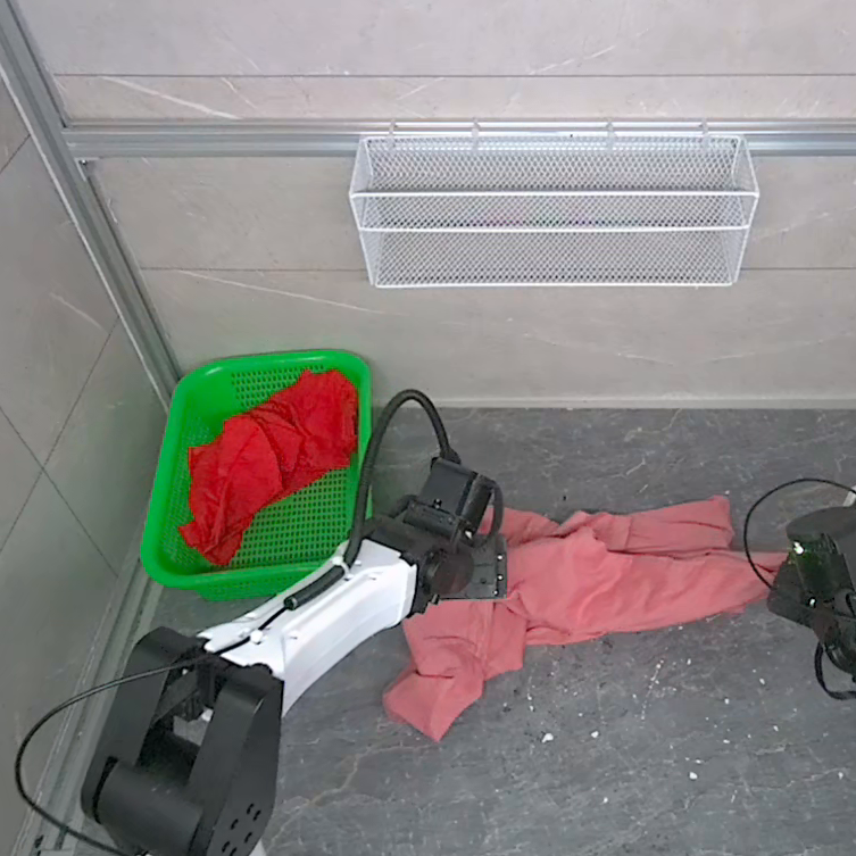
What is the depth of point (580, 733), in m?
0.915
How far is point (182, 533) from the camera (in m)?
1.013
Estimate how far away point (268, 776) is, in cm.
49.8
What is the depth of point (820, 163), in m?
0.972
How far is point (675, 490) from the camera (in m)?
1.134
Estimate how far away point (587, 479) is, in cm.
114.8
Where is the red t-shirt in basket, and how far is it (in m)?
(316, 422), 1.147 m
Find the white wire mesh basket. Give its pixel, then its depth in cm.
(424, 221), 89.8 cm
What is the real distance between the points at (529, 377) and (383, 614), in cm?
65.8
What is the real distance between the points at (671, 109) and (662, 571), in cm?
51.4
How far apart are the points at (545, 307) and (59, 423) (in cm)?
61.6
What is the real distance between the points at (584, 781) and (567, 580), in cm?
21.5
